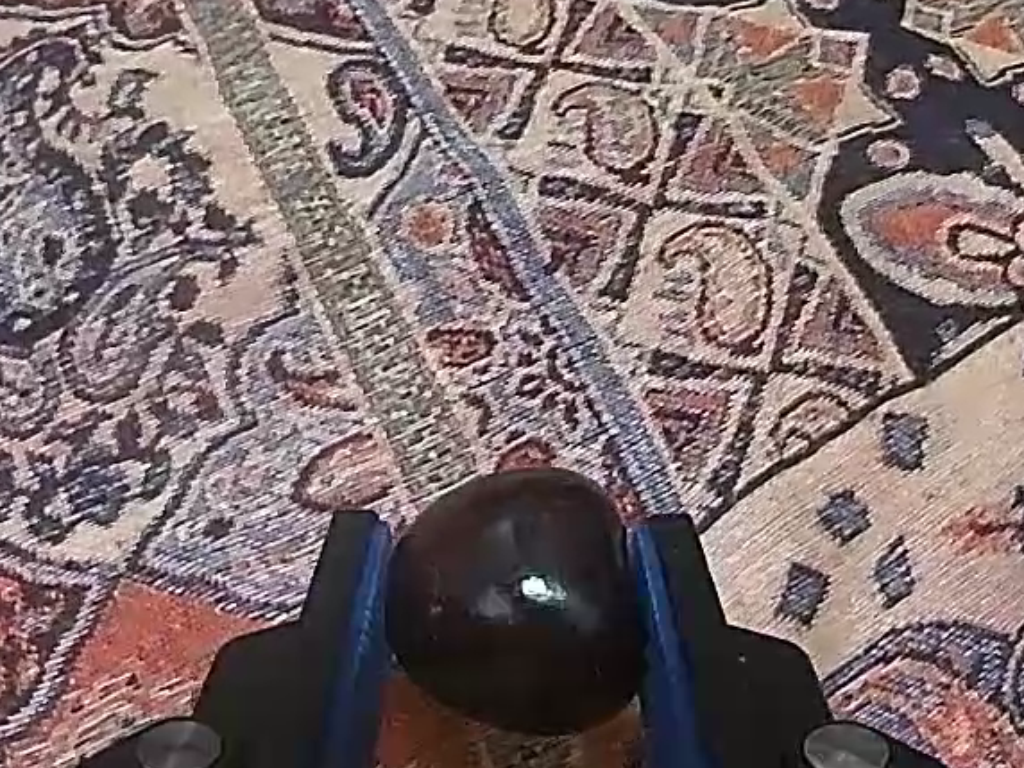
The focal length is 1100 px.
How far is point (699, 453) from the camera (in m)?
0.176
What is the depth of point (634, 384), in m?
0.184
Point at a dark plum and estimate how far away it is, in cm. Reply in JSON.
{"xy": [516, 604], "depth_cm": 10.4}
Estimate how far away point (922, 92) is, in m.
0.229
